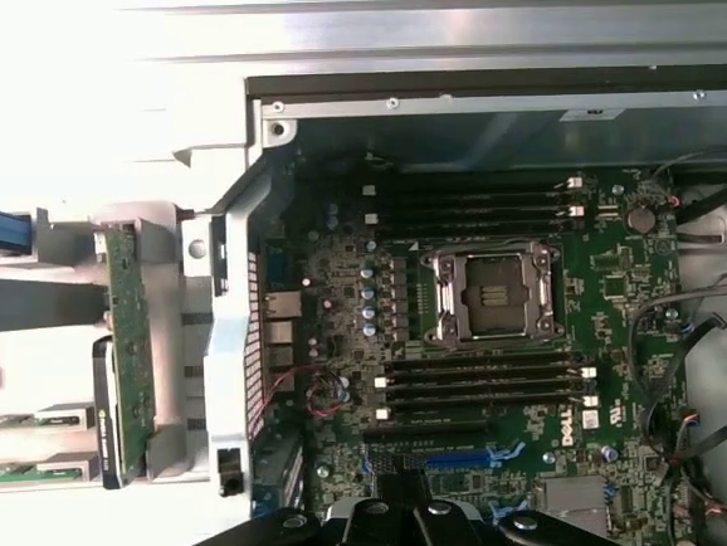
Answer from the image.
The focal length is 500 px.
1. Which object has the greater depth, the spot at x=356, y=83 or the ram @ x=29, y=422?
ram @ x=29, y=422
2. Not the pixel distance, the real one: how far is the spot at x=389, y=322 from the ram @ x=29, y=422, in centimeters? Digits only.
26.5
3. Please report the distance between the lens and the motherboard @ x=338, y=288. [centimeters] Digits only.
36.2
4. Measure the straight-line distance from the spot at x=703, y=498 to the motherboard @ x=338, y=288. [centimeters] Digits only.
30.9
